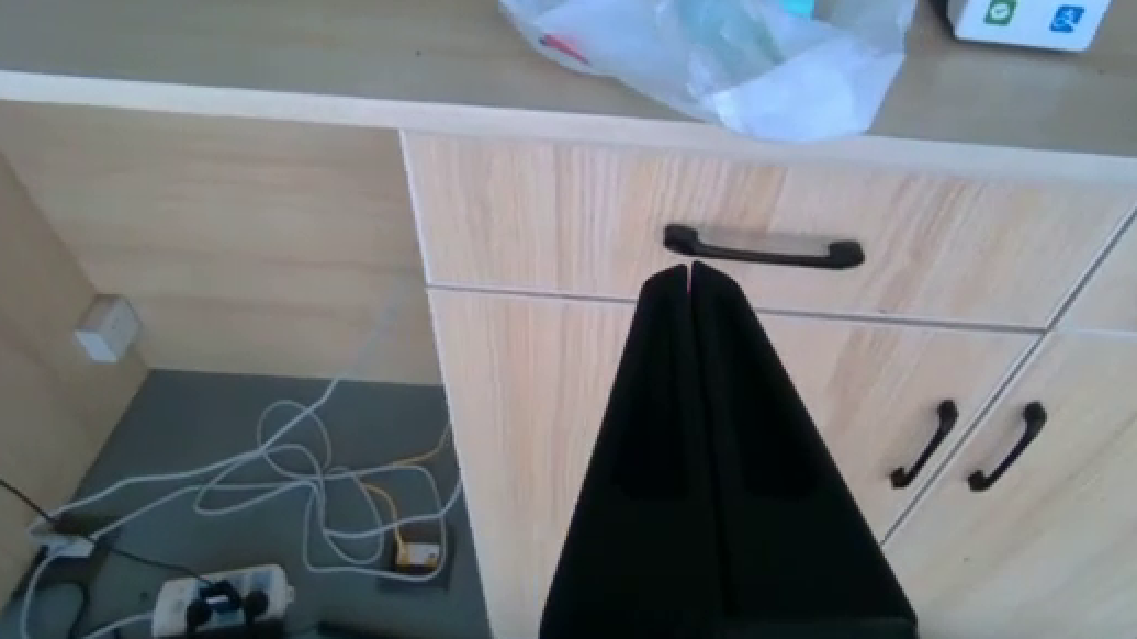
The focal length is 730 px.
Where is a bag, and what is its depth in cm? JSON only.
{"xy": [683, 18], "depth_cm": 32.0}
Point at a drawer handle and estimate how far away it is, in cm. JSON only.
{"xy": [764, 249], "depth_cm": 48.0}
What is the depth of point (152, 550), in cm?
118.7
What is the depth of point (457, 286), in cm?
51.4
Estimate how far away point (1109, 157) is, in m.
0.395
